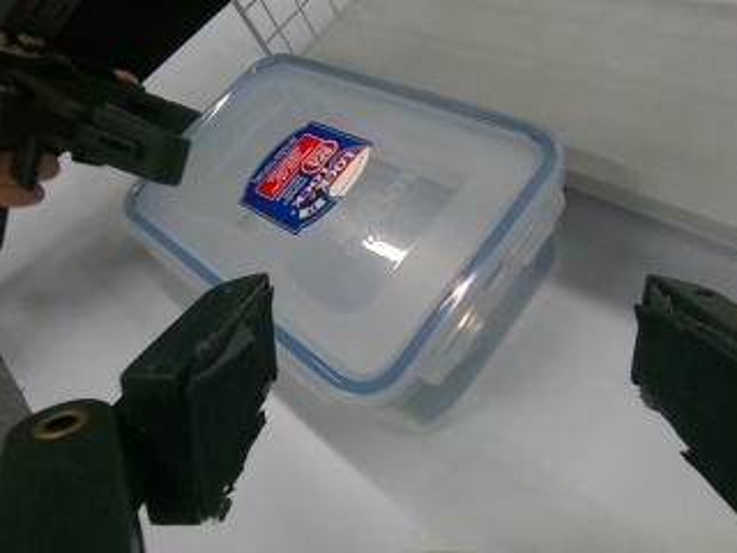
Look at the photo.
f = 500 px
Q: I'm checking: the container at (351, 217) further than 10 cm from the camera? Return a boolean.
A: True
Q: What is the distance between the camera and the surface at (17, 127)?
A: Approx. 21.5 cm
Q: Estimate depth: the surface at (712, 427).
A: Approx. 7.2 cm
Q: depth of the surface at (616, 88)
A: Approx. 24.4 cm
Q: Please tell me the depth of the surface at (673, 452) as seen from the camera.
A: Approx. 17.2 cm
